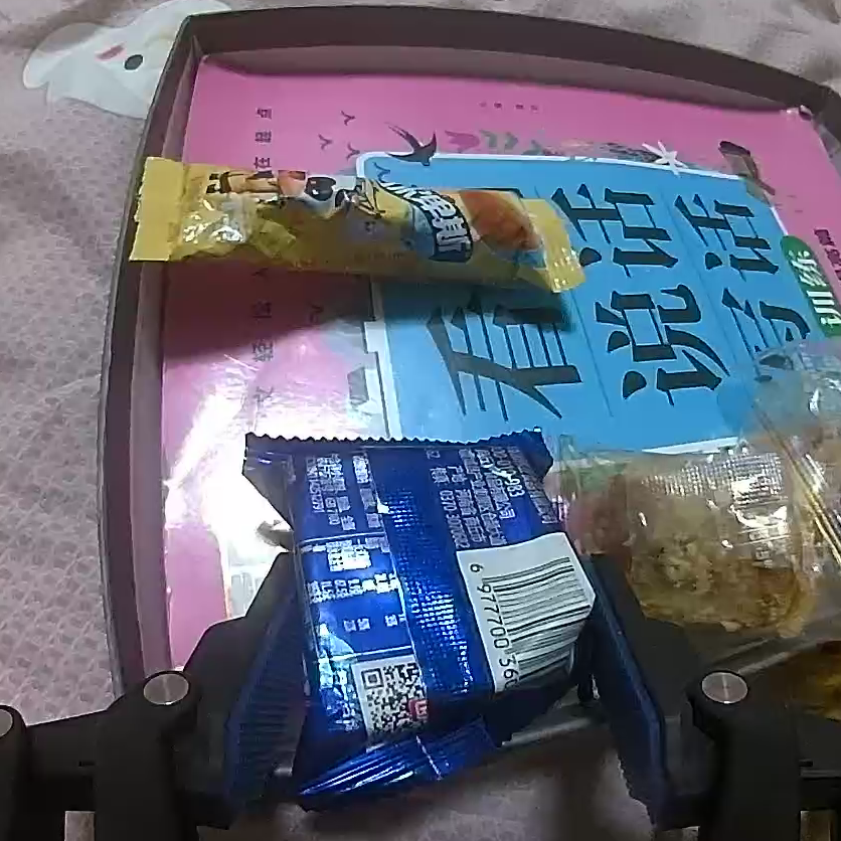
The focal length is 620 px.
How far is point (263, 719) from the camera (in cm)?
7.7
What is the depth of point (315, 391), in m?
0.152
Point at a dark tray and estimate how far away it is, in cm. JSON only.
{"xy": [129, 425], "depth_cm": 12.0}
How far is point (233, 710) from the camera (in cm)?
7.2
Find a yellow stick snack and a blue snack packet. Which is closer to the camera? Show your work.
Yellow stick snack: at (355, 228), depth ≈ 14.4 cm
Blue snack packet: at (426, 525), depth ≈ 10.6 cm
Depths: 10.6 < 14.4
Answer: blue snack packet
